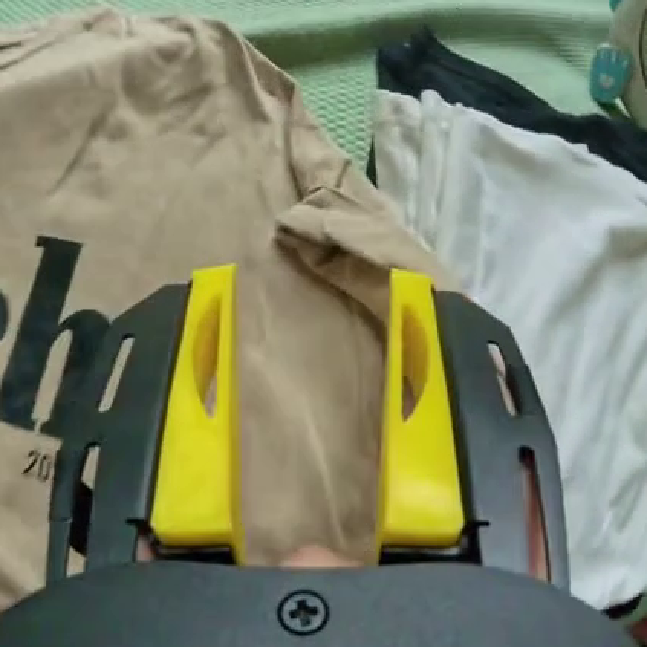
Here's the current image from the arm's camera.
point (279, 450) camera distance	18.8 centimetres.
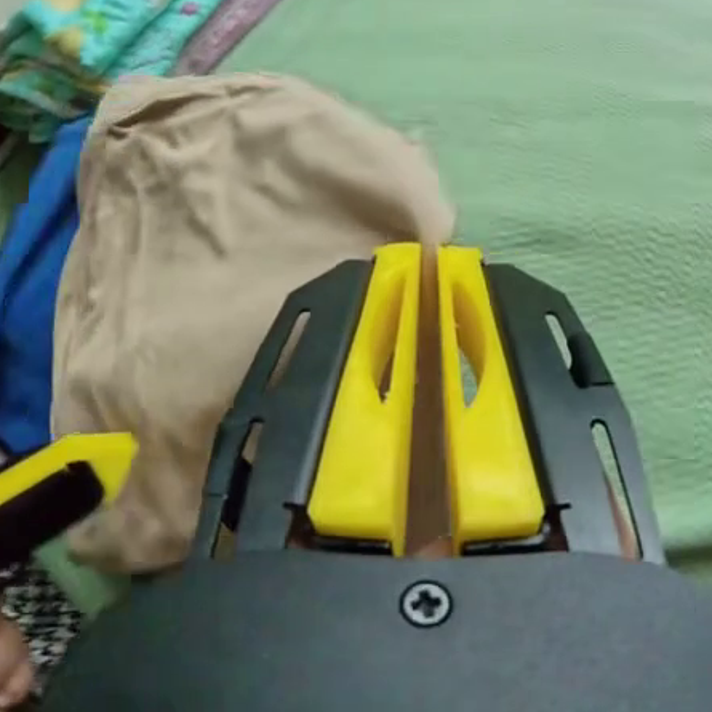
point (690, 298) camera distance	20.3 centimetres.
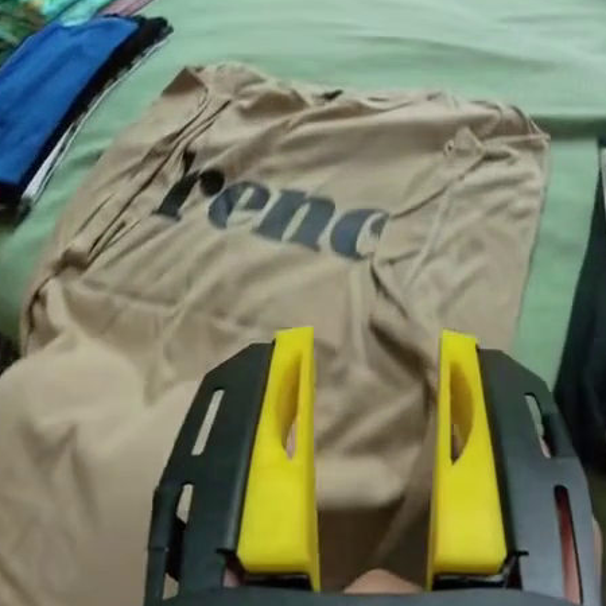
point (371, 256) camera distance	30.5 centimetres.
